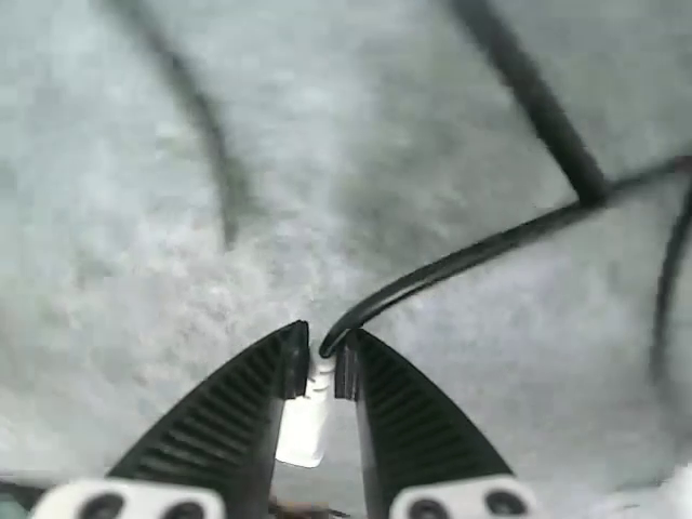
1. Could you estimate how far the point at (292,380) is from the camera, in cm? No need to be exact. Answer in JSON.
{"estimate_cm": 11}
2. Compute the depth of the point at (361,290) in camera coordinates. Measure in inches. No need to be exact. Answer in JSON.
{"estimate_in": 6}
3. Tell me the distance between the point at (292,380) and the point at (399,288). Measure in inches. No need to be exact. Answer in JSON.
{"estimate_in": 2}
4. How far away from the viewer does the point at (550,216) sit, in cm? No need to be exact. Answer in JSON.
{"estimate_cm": 12}
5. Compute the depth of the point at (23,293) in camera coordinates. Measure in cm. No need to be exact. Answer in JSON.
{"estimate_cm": 16}
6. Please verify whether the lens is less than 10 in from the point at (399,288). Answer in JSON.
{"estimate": true}
